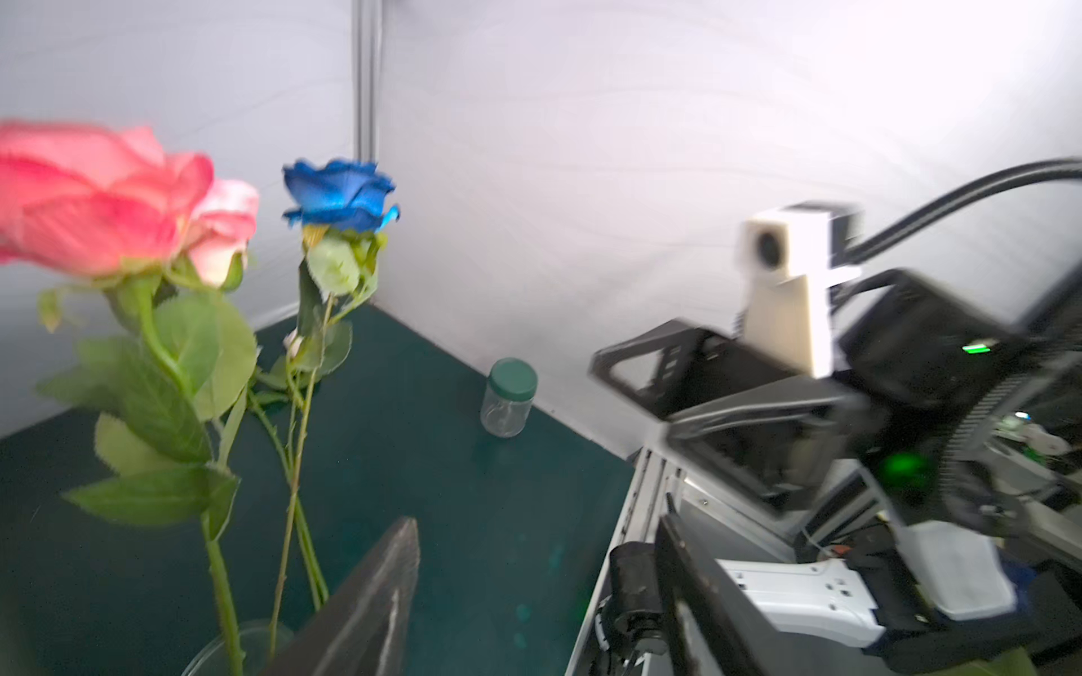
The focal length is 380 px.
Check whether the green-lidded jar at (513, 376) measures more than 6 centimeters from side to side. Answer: Yes
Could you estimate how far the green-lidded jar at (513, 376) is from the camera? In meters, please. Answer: 0.649 meters
